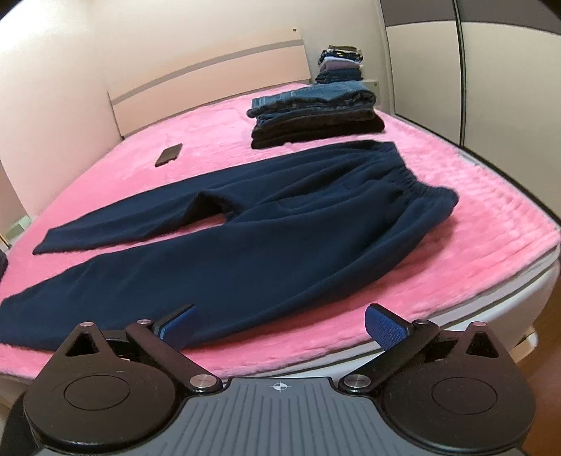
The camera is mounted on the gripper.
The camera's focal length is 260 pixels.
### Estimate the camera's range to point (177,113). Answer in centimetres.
Around 173.7 cm.

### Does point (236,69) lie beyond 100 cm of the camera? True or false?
True

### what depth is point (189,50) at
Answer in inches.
Looks like 57.9 in.

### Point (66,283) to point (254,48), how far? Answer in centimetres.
Around 192.6 cm, point to point.

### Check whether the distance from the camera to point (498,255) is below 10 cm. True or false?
False

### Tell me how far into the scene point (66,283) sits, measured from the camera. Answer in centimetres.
34.5 cm, roughly.

